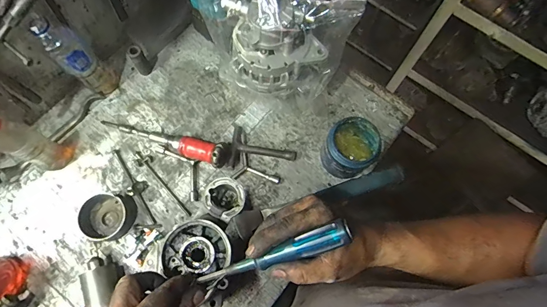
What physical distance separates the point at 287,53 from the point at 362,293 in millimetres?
388

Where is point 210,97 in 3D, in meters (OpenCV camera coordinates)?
(-0.133, -0.118, 0.730)

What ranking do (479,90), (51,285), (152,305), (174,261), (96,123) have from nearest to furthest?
(152,305) → (174,261) → (51,285) → (96,123) → (479,90)

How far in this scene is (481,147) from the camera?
1.363 meters

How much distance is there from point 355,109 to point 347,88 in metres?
0.053

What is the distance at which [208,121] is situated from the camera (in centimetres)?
71.6

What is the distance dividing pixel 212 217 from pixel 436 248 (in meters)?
0.269

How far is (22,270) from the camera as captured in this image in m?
0.619

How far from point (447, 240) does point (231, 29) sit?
437mm

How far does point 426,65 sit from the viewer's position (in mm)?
1271

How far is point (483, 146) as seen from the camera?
1350 mm

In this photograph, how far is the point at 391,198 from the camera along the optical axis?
1515 millimetres

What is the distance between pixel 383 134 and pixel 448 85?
0.742m

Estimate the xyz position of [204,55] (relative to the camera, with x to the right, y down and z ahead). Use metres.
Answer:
(-0.154, -0.219, 0.768)

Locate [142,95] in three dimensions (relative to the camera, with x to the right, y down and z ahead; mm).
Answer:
(-277, -122, 731)

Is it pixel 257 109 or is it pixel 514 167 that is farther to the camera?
pixel 514 167

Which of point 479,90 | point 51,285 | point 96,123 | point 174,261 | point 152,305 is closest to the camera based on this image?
point 152,305

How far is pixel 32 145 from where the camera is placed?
0.585 m

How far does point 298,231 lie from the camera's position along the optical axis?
1.156 feet

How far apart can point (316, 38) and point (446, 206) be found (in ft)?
4.734

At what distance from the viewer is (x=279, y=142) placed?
706mm

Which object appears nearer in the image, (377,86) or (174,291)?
(174,291)

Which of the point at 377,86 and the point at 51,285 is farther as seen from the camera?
the point at 377,86
